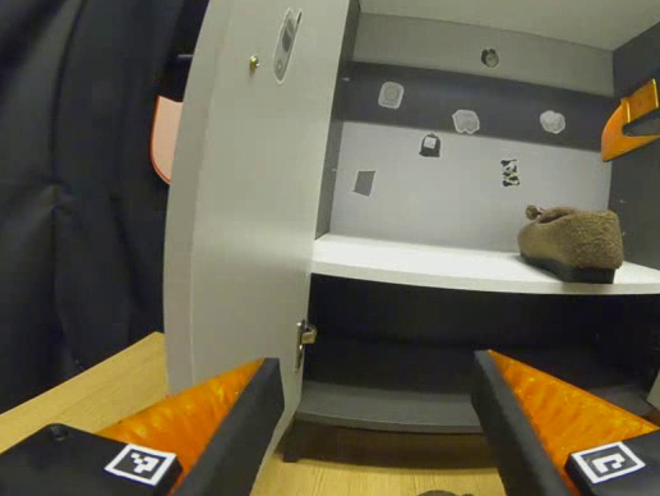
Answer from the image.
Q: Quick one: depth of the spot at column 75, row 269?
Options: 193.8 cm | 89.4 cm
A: 89.4 cm
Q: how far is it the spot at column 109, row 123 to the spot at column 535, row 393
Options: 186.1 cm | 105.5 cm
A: 105.5 cm
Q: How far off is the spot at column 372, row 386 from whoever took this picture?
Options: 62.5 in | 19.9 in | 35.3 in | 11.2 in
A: 19.9 in
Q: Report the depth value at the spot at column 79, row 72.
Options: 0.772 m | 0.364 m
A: 0.772 m
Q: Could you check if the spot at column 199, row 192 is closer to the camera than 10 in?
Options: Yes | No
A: Yes
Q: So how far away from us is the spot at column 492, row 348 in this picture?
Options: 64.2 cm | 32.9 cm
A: 64.2 cm
